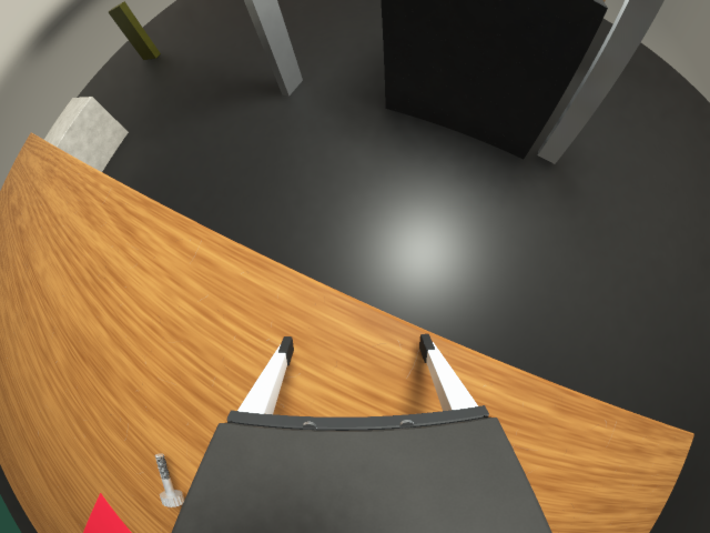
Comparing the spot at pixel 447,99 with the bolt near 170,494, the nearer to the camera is the bolt near 170,494.
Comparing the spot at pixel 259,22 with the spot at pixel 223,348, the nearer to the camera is the spot at pixel 223,348.
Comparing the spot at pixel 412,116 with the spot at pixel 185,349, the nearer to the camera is the spot at pixel 185,349.
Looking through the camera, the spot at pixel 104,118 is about 122 cm away.
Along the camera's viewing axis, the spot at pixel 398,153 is 114 cm out.
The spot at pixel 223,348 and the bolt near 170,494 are 13 cm apart.
